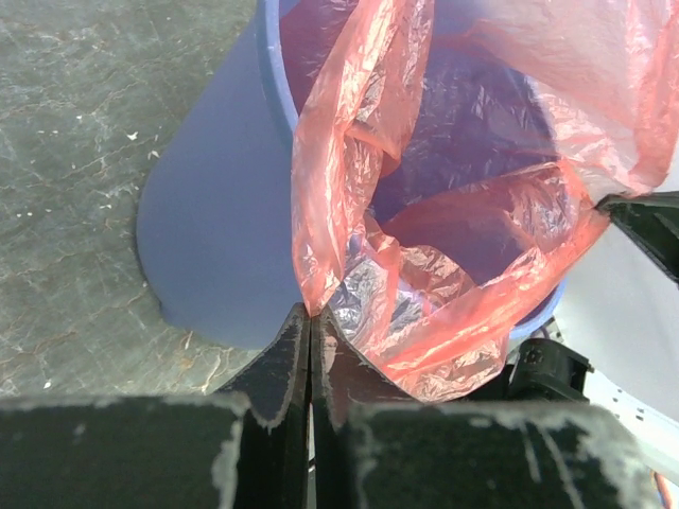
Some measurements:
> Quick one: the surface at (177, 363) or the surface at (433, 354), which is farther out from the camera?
The surface at (177, 363) is further.
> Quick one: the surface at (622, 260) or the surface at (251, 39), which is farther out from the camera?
The surface at (622, 260) is further.
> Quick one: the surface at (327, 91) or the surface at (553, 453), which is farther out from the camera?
The surface at (327, 91) is further.
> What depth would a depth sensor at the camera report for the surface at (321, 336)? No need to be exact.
I'd say 112 millimeters.
